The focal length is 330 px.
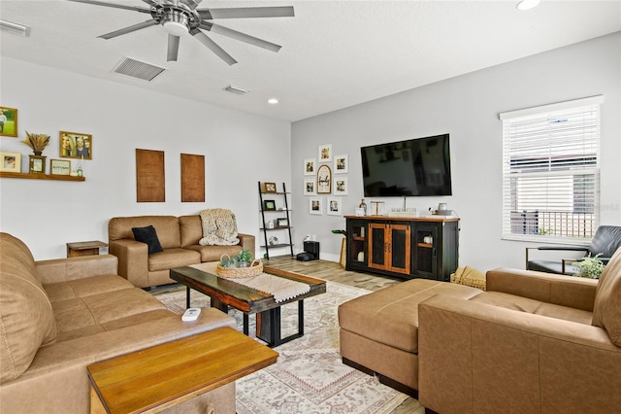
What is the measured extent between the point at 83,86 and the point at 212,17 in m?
3.12

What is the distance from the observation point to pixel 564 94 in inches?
142

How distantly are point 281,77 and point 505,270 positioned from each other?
3.51 meters

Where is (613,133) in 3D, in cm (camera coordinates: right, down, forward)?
(309, -75, 333)

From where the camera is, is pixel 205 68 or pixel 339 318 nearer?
pixel 339 318

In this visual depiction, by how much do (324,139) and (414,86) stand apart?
6.60 feet

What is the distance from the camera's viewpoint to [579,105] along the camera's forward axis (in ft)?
11.5

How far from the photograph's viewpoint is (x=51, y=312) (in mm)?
1455

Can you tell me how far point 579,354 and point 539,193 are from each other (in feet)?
10.6

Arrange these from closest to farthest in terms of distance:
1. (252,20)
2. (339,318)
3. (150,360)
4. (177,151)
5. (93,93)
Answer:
(150,360) < (339,318) < (252,20) < (93,93) < (177,151)

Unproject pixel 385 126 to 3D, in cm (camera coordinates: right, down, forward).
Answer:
(122, -130, 530)

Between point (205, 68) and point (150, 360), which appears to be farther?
point (205, 68)

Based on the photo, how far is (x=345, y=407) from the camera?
5.82 feet

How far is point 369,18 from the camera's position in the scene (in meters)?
3.00

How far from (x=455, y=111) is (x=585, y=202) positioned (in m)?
1.86

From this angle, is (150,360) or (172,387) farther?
(150,360)

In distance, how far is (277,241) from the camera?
673 centimetres

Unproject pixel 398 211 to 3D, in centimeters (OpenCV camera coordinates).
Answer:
(133, 7, 493)

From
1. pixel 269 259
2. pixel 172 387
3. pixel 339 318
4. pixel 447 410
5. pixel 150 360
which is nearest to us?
pixel 172 387

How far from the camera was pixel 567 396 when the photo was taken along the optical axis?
1.22m

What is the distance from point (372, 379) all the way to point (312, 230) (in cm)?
457

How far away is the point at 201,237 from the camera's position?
5230 millimetres

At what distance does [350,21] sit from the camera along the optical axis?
120 inches
